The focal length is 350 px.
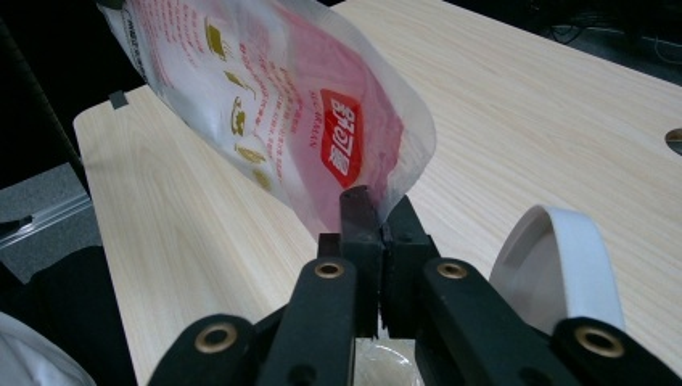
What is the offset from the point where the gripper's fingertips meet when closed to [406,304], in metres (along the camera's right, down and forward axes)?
(0.006, 0.019, -0.033)

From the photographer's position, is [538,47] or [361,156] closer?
[361,156]

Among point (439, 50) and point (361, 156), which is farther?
point (439, 50)

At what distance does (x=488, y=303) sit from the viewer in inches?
2.44

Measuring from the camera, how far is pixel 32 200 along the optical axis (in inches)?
50.38

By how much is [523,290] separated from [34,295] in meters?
0.51

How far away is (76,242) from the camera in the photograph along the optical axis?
1.15 m

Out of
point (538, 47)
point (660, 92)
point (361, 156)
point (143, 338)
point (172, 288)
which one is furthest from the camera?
point (538, 47)

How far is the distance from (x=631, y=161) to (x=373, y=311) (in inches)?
14.60

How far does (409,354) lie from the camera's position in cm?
24.4

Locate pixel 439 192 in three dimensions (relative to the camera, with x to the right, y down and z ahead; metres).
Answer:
(0.095, 0.000, 0.334)

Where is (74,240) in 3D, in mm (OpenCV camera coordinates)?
(-882, 159, 1152)

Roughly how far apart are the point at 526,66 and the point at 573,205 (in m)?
0.22

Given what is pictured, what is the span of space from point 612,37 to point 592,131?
1631mm

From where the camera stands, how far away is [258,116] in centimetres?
16.5

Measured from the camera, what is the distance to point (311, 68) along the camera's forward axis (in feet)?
0.39

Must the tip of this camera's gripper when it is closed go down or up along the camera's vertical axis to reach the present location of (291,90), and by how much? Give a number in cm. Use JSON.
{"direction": "up", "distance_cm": 4.6}

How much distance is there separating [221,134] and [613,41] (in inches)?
76.88

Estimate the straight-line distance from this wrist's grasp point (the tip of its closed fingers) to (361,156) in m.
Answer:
0.02

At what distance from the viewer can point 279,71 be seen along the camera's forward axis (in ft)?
0.44

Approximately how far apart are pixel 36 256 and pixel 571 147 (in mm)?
1473

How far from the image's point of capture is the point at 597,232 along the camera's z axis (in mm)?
94

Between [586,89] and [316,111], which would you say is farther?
[586,89]

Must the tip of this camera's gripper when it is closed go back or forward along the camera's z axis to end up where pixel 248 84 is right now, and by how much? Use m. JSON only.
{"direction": "forward", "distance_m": 0.046}

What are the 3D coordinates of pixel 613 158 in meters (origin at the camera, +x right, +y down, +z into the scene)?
(0.264, -0.033, 0.335)

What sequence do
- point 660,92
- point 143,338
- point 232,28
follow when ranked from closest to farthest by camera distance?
point 232,28 < point 143,338 < point 660,92

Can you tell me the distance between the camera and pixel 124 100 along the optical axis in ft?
1.66
